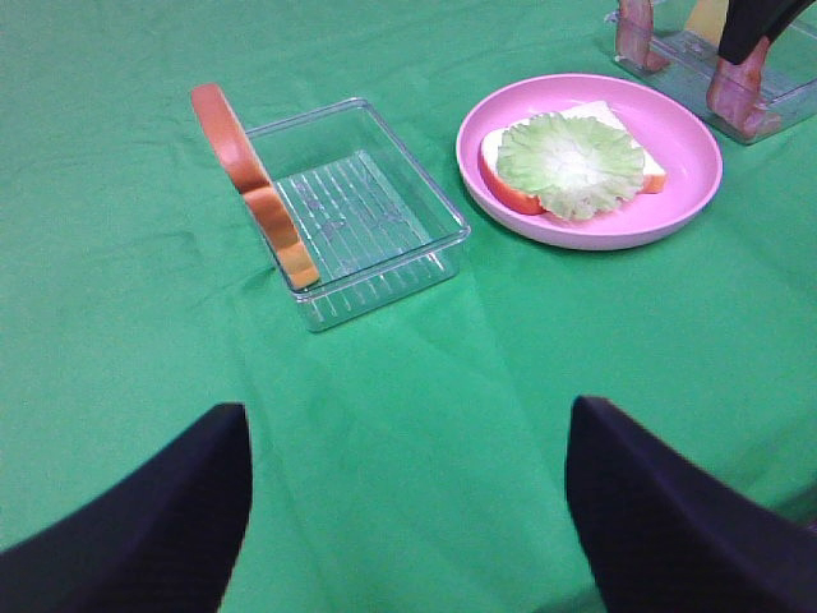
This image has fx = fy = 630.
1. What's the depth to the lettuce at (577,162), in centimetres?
approximately 51.0 centimetres
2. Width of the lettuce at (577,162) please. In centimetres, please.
approximately 11.3 centimetres
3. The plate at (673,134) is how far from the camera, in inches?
approximately 21.5 inches
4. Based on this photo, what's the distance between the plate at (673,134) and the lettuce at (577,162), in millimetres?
approximately 104 millimetres
